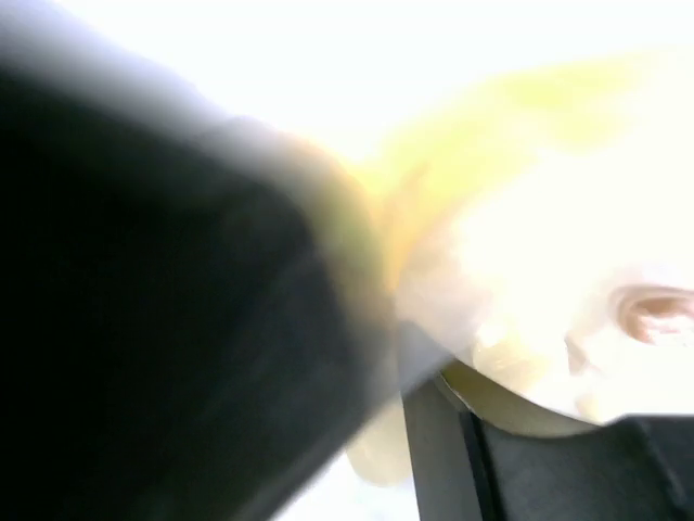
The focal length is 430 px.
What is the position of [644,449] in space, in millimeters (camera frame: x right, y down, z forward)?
(23, 14, 32)

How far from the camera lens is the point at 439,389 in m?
0.084

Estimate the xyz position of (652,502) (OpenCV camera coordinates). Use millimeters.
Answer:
(22, 17, 31)

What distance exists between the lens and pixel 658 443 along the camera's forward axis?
1.27 inches

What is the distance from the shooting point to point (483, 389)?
0.274ft

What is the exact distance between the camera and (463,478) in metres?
0.064

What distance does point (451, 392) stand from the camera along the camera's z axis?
0.267ft

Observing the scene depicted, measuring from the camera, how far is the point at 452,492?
0.231 feet

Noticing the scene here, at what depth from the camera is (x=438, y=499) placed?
8.1 centimetres

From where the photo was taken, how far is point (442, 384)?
8.6 centimetres

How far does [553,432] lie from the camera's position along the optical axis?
41mm

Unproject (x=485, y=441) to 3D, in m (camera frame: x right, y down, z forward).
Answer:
(0.018, 0.023, 0.054)
